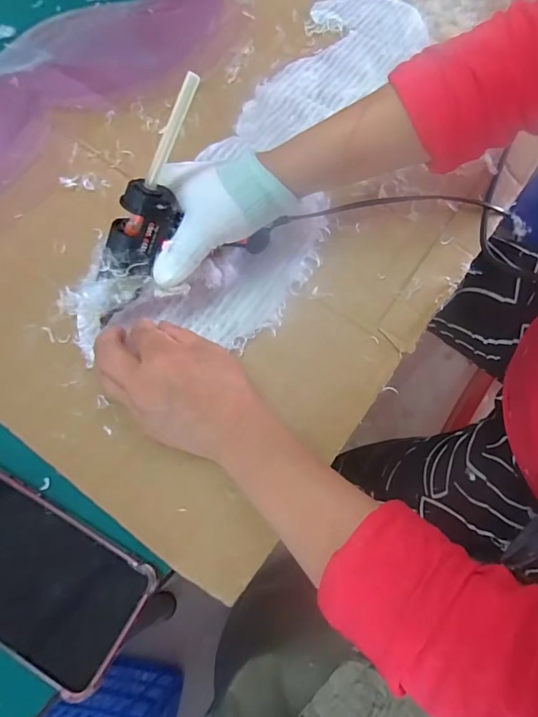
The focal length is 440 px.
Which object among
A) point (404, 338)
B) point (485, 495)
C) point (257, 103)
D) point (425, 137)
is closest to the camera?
point (425, 137)

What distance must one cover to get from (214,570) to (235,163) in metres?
0.273

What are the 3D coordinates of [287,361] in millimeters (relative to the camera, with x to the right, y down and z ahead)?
(18, 0, 344)

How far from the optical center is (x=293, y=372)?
1.122ft

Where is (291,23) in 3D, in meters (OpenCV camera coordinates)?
(0.026, -0.350, 0.436)

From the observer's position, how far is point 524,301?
450 mm

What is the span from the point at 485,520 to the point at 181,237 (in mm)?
418

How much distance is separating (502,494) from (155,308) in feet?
1.278

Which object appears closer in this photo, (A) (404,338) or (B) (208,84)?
(A) (404,338)

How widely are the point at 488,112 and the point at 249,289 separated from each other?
0.700 ft

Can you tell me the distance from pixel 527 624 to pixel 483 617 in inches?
0.70

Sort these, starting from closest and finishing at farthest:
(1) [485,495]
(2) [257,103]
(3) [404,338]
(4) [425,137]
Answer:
(4) [425,137]
(3) [404,338]
(2) [257,103]
(1) [485,495]

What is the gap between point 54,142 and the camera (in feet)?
1.390

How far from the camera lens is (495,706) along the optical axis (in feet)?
0.558

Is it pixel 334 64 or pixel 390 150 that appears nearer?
pixel 390 150

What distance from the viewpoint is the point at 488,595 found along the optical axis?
20.0 centimetres

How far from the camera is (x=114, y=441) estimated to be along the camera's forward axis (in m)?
0.345

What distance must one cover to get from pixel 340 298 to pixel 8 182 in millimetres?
308

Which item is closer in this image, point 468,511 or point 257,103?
point 257,103

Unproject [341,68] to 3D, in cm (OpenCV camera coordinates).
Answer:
(7.4, -28.7, 40.8)

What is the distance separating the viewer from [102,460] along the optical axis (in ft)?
1.129

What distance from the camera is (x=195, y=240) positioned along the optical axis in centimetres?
29.8

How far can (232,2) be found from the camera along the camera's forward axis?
1.521 feet
